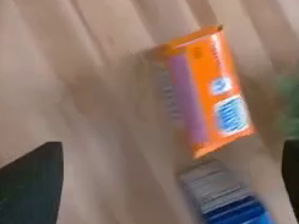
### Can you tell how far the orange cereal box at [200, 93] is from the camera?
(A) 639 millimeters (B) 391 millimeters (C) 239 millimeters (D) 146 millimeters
C

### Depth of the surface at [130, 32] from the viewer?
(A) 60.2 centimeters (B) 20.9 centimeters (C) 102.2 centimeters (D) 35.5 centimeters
D

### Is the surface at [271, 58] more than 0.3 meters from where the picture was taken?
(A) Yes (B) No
A

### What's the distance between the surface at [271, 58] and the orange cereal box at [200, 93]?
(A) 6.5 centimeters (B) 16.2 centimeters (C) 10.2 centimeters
B

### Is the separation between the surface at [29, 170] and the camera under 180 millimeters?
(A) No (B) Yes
B

